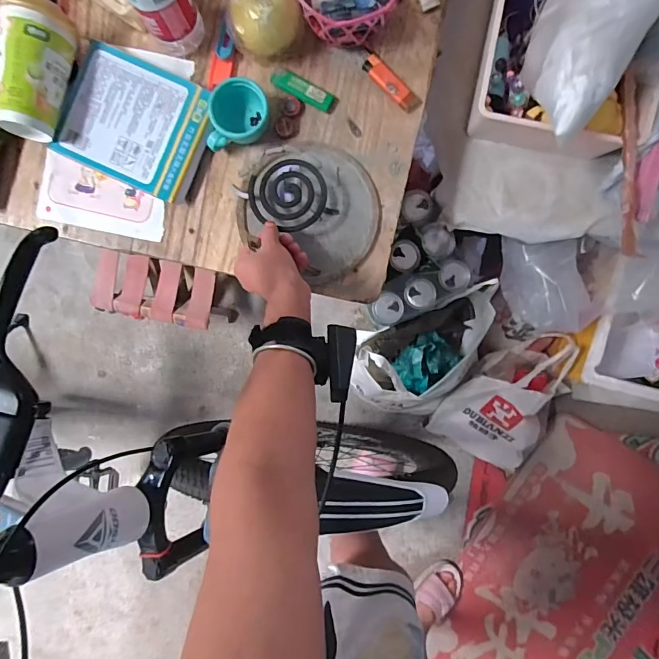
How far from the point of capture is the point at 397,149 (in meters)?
0.547

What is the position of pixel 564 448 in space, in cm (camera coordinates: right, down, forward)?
(57.3, 29.1, 105.0)

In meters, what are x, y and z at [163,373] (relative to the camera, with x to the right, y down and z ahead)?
(-0.414, 0.109, 1.074)

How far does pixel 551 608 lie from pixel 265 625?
123.1 cm

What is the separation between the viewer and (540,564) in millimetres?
1095

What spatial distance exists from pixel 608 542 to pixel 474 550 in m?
0.329

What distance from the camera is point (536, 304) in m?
0.775

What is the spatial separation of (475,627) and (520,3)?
1.313 m

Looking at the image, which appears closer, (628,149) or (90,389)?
(628,149)

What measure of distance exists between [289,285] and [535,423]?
756 mm

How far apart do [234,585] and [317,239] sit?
16.71 inches

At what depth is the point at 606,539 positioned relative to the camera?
107.3 cm

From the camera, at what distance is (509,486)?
1.075m

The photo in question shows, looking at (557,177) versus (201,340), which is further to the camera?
(201,340)

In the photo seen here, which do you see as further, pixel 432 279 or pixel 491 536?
pixel 491 536

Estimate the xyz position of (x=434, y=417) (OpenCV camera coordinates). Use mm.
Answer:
(248, 208, 1016)

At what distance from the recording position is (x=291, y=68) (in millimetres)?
540

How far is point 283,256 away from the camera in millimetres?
454

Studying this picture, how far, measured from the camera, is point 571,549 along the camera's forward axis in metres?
1.082

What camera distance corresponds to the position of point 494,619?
109.4cm

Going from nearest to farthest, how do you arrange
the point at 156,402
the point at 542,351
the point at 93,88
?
the point at 93,88 < the point at 542,351 < the point at 156,402

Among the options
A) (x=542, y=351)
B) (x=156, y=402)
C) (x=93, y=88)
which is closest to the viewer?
(x=93, y=88)

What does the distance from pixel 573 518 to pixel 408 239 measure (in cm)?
85.6
